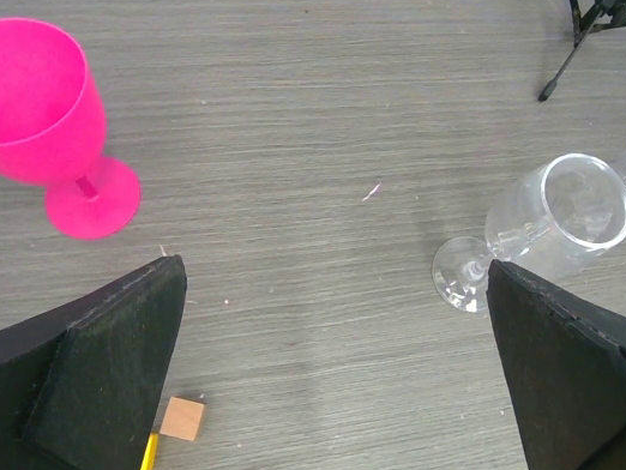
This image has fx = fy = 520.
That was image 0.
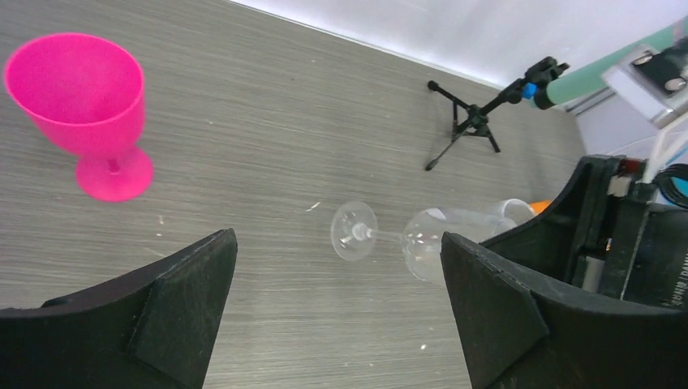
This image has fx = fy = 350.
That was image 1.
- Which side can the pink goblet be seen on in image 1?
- Left.
